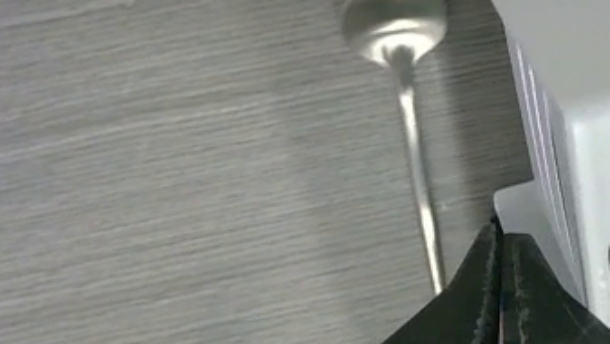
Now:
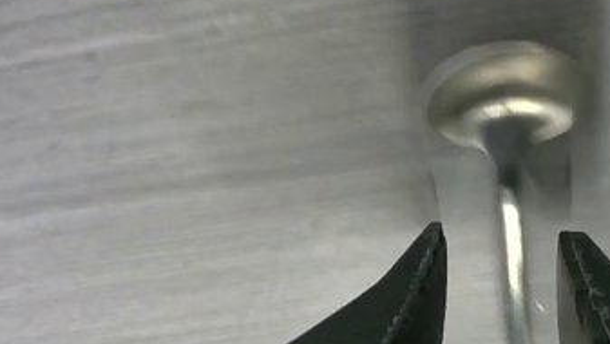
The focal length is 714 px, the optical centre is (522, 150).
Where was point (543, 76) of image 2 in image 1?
[418, 9]
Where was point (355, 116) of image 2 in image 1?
[298, 46]
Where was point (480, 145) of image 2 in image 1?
[383, 61]
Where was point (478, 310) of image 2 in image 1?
[397, 211]
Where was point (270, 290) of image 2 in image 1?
[241, 196]
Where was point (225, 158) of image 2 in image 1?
[210, 81]
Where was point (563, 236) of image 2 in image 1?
on the gripper
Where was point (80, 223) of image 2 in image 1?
[107, 139]
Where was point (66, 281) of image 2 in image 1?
[92, 192]
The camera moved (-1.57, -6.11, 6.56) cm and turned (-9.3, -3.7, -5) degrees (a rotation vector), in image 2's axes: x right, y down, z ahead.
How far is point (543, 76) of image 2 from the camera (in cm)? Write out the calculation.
In image 1: (418, 9)
Lens distortion: small
Without the rotation = (418, 9) rotated by (9.3, 3.7, 5) degrees = (479, -122)
Disparity in y = -122 − 76 = -198 px
Pixels from centre = -122 − 150 = -272 px
Depth = (focal length × move down − pixels from centre × move ahead) / disparity = (714 × (-6.11) − (-272) × 6.56) / (-198) = (-4362.54 − (-1784.32)) / (-198) = -2578.22 / (-198) = 13.0 cm
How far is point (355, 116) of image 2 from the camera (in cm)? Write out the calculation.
In image 1: (298, 46)
Lens distortion: small
Without the rotation = (298, 46) rotated by (9.3, 3.7, 5) degrees = (355, -91)
Disparity in y = -91 − 116 = -207 px
Pixels from centre = -91 − 150 = -241 px
Depth = (focal length × move down − pixels from centre × move ahead) / disparity = (714 × (-6.11) − (-241) × 6.56) / (-207) = (-4362.54 − (-1580.96)) / (-207) = -2781.58 / (-207) = 13.4 cm
